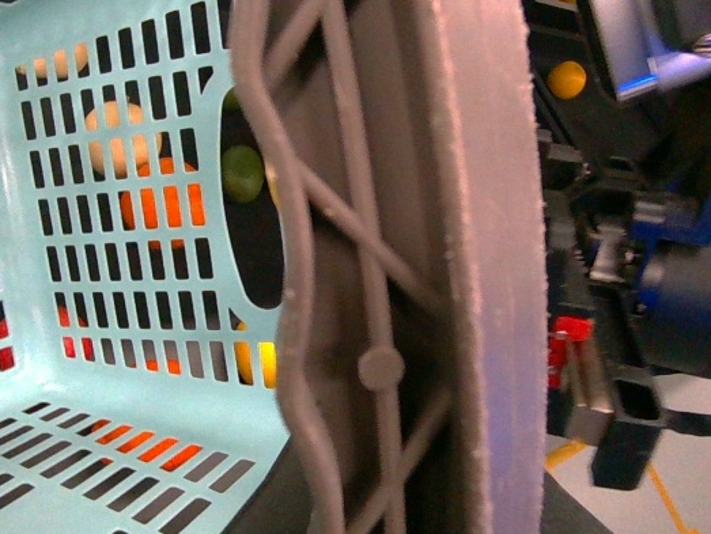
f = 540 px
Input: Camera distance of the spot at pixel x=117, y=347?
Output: approx. 30 centimetres
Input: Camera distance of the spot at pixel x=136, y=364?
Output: approx. 30 centimetres
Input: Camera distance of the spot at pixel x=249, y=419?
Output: approx. 27 centimetres
